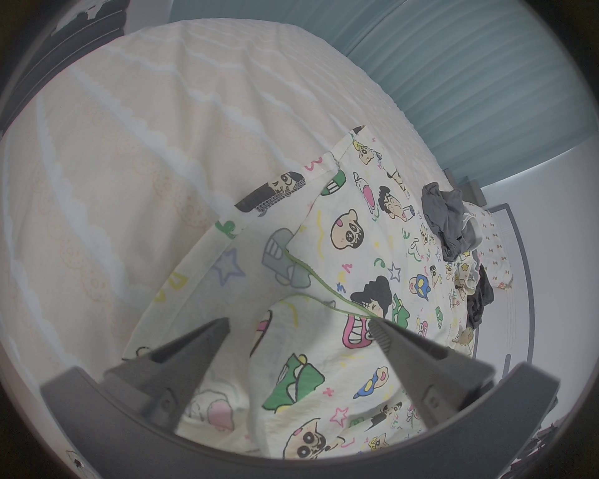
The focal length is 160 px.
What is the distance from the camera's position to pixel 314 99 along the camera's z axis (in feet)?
0.675

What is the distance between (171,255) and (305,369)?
4.69 inches

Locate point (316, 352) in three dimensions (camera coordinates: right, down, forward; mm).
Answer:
(14, 87, 108)

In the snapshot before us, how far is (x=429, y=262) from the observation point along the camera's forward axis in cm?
26.6

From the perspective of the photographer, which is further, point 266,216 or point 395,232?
point 395,232

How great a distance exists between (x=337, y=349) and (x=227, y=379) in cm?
8.6

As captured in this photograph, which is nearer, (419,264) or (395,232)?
(395,232)

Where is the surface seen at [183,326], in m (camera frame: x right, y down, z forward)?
(-0.065, 0.049, 0.072)

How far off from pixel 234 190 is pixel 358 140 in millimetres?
222

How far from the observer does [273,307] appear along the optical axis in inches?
4.03

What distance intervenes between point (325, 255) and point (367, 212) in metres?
0.086

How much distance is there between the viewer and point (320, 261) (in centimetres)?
12.7

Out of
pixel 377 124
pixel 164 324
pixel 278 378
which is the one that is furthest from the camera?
pixel 377 124

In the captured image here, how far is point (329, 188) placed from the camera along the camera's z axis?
0.493 ft

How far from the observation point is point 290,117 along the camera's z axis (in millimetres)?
163

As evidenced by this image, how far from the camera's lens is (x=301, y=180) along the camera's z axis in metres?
0.137

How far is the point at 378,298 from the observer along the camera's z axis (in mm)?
149

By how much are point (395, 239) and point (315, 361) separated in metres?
0.179

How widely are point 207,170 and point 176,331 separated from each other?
10.6 centimetres

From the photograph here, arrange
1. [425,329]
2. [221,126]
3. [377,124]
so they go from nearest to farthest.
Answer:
[221,126]
[425,329]
[377,124]

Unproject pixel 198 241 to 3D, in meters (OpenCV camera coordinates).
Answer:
(-0.059, 0.001, 0.087)

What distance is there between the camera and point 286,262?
114mm

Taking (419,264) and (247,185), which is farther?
(419,264)
